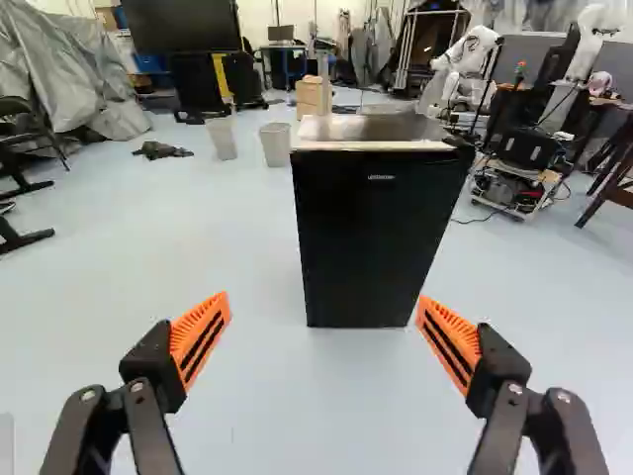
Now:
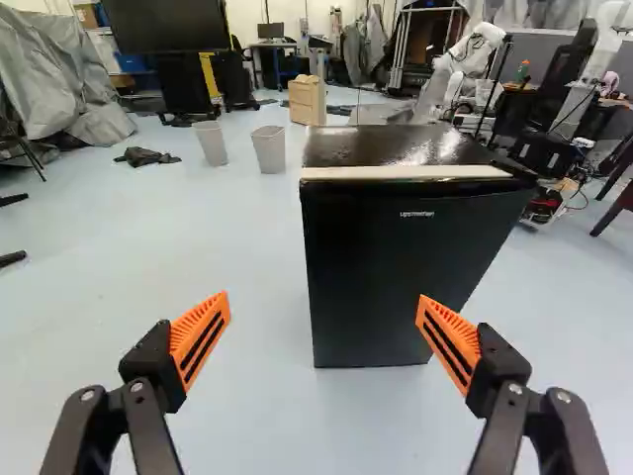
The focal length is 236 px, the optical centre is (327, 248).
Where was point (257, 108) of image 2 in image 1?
[266, 107]
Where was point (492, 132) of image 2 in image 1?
[486, 129]
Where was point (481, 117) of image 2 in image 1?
[475, 115]
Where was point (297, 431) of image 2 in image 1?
[289, 374]
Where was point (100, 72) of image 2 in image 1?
[119, 71]
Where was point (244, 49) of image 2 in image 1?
[255, 51]
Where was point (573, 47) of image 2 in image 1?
[564, 49]
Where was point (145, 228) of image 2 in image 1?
[161, 211]
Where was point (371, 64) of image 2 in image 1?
[378, 66]
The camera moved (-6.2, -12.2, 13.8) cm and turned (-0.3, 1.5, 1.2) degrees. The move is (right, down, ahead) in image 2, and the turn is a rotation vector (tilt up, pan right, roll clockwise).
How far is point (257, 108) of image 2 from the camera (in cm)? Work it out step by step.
In image 1: (266, 107)
Lens distortion: small
With the camera's turn undone = (266, 107) rotated by (0.3, -1.5, -1.2) degrees = (256, 106)
Disparity in y = 106 - 108 = -2 px, too small to triangulate
Depth ≈ 470.3 cm
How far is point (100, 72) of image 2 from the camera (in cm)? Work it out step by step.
In image 1: (119, 71)
Lens distortion: too large to triangulate
Depth ≈ 284.1 cm
